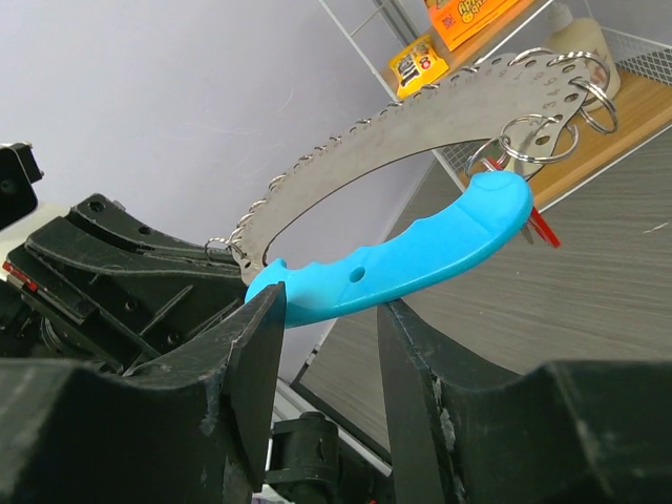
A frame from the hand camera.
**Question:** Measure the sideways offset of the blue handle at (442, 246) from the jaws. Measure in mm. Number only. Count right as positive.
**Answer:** +34

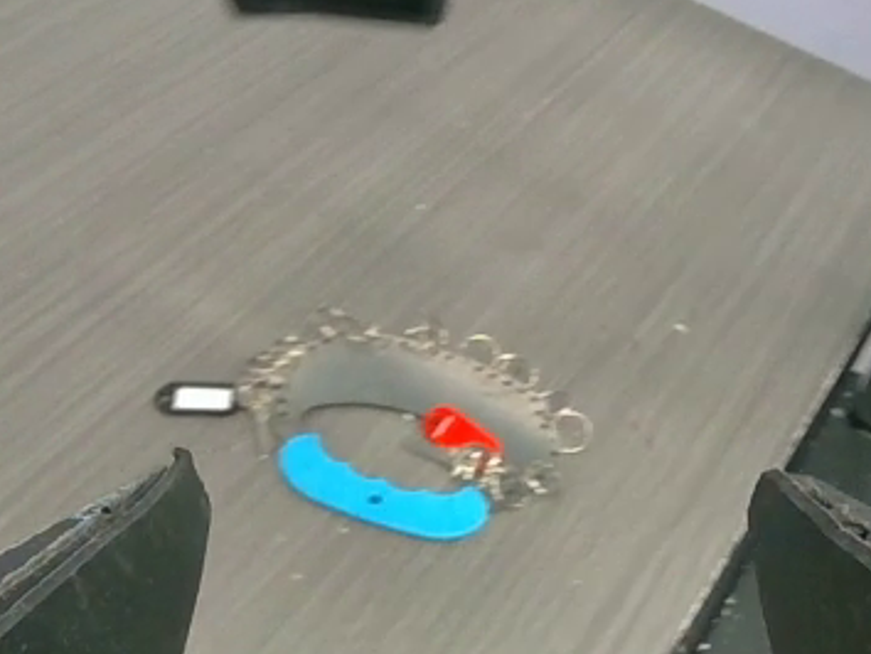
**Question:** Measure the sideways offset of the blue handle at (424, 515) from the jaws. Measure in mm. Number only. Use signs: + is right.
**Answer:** -38

